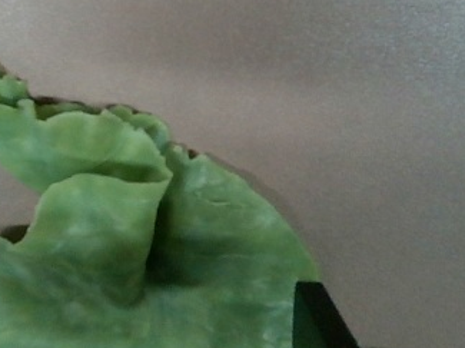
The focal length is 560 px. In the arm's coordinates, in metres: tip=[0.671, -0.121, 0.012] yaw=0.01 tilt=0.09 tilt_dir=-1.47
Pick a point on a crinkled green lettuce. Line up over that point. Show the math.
Crinkled green lettuce: pixel (140, 298)
Where the gripper would land: (132, 296)
Gap right in the picture: about 0.002 m
Gap up in the picture: about -0.002 m
Picture right, in the arm's axes = (cos(yaw), sin(yaw)) = (cos(0.01), sin(0.01)) = (1.000, 0.010)
Picture up, in the arm's axes = (-sin(yaw), cos(yaw)) = (-0.010, 1.000)
Move = gap right * picture right + gap up * picture up = 0.002 * (1.000, 0.010) + (-0.002) * (-0.010, 1.000) = (0.002, -0.002) m
New position = tip + move = (0.671, -0.121) + (0.002, -0.002) = (0.673, -0.123) m
Length of the move = sqrt(0.002^2 + (-0.002)^2) = 0.003 m
Lined up before the move (within 0.02 m)? 0.003 < 0.02, so yes
